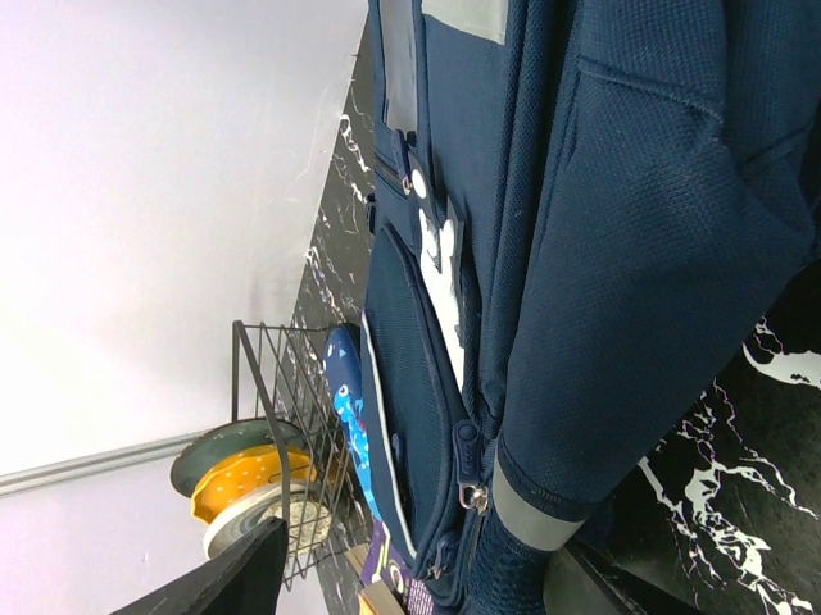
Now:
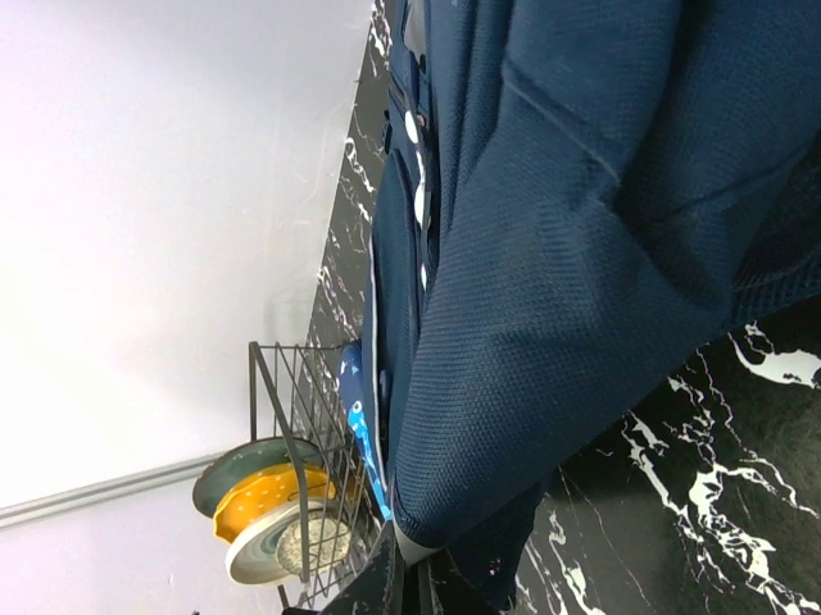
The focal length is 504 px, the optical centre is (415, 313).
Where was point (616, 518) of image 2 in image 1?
on the gripper
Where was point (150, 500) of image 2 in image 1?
on the gripper
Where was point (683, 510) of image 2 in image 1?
on the gripper
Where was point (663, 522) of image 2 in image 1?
on the gripper
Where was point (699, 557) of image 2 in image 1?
on the gripper
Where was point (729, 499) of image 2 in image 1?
on the gripper
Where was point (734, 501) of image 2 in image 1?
on the gripper
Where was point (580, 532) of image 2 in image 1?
on the gripper
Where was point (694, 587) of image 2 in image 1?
on the gripper
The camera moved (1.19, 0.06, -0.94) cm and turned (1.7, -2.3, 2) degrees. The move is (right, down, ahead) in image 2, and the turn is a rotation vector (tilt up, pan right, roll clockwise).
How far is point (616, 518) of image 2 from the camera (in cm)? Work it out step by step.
In image 1: it moves with the camera, so can't triangulate
Estimated depth ~ 3.2 cm
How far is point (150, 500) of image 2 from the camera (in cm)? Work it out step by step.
In image 1: it moves with the camera, so can't triangulate
Estimated depth ~ 3.3 cm
